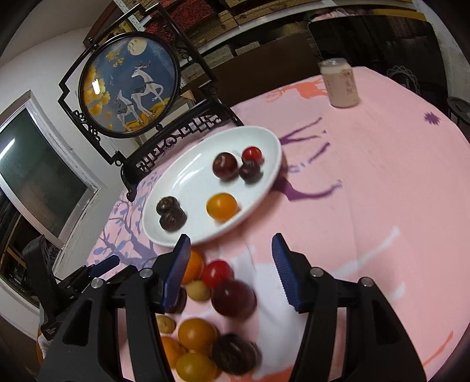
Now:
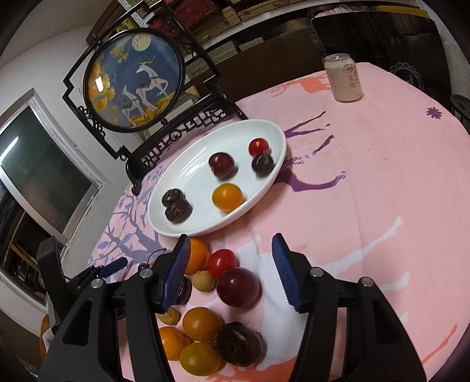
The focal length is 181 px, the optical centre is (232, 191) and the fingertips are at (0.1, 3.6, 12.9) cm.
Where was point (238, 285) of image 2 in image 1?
[233, 296]
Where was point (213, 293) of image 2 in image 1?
[208, 303]
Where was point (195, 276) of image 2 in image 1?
[189, 286]
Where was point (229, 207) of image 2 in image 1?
[223, 216]
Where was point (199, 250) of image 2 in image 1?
[193, 260]
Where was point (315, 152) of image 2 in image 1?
[310, 160]
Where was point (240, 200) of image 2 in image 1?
[234, 209]
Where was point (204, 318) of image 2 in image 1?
[200, 328]
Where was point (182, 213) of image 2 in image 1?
[176, 222]
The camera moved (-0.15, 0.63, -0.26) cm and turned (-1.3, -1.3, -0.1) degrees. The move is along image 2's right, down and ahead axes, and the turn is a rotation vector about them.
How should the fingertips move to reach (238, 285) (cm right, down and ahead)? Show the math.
Same point in image 1: (233, 296)
Lens distortion: too large to triangulate
Estimated depth ~ 13.4 cm
Right of the camera ~ 0.5 cm
Down from the camera ~ 7.6 cm
Offset = (right, down, depth) - fingertips = (0.5, 7.6, 13.4) - (0.1, 3.6, 12.9) = (0.4, 4.0, 0.5) cm
Between the fingers? no
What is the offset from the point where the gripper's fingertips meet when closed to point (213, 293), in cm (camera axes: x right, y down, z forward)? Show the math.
Same point in image 1: (208, 303)
Lens distortion: too large to triangulate
Estimated depth ~ 17.2 cm
Right of the camera ~ -2.0 cm
Down from the camera ~ 10.9 cm
Offset = (right, down, depth) - fingertips = (-2.0, 10.9, 17.2) - (0.1, 3.6, 12.9) = (-2.1, 7.3, 4.3) cm
Between the fingers? no
